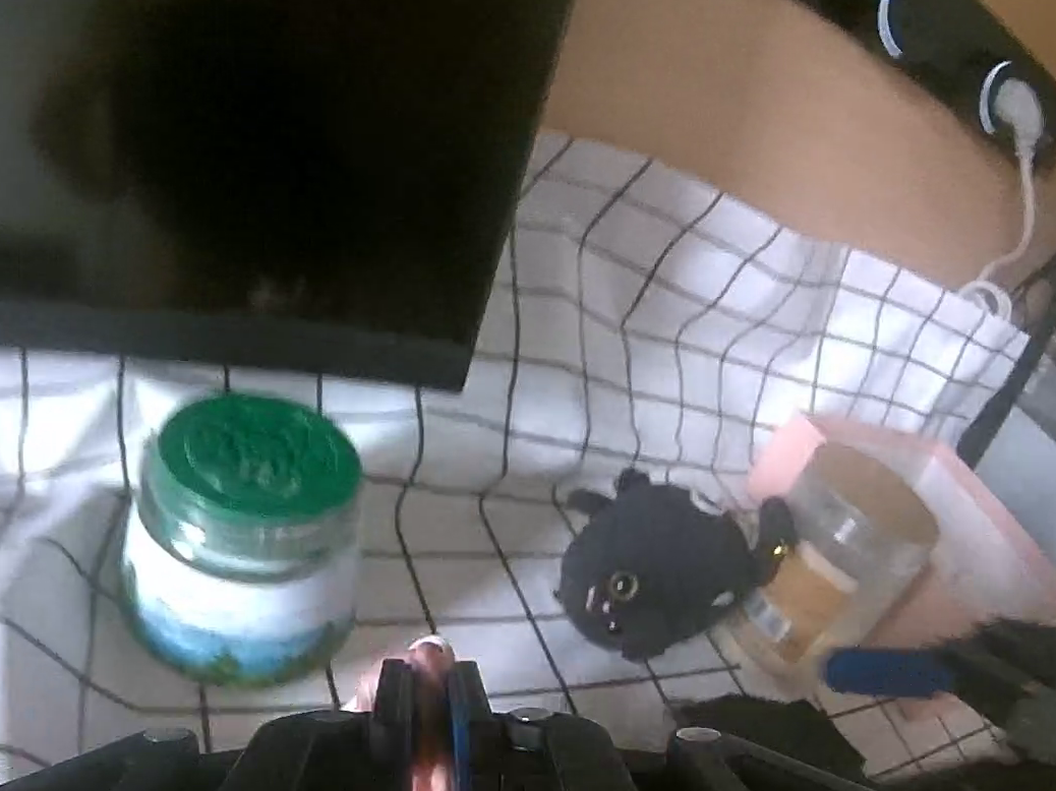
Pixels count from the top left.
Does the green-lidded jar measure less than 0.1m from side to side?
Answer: yep
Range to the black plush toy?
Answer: 0.275m
